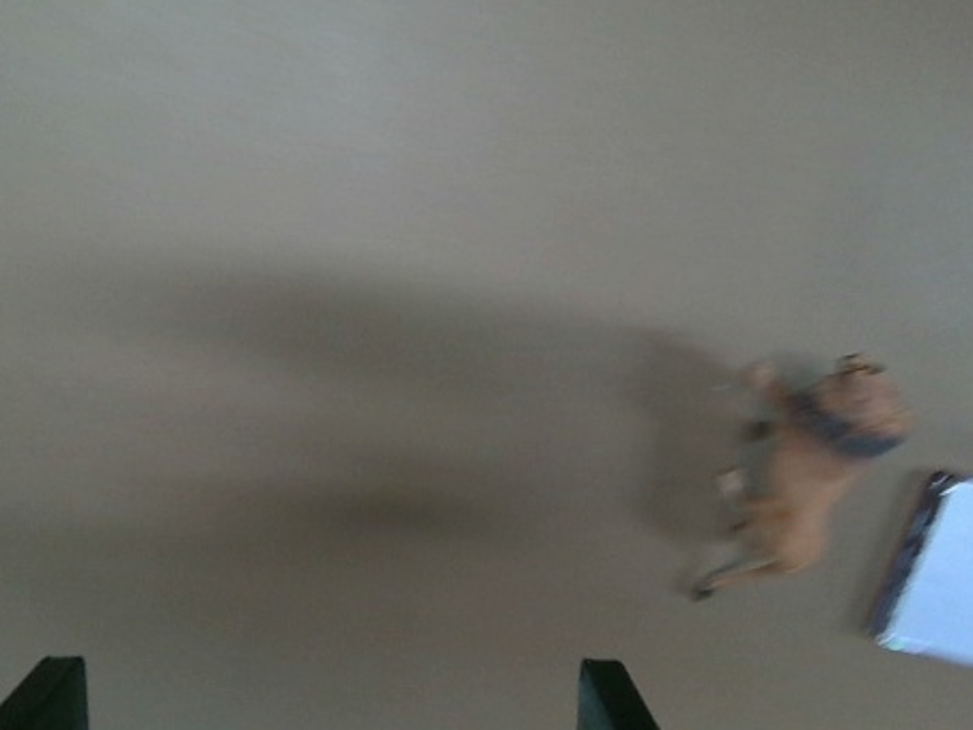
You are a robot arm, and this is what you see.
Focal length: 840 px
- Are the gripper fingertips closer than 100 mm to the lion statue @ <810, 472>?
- no
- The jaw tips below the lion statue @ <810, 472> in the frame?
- yes
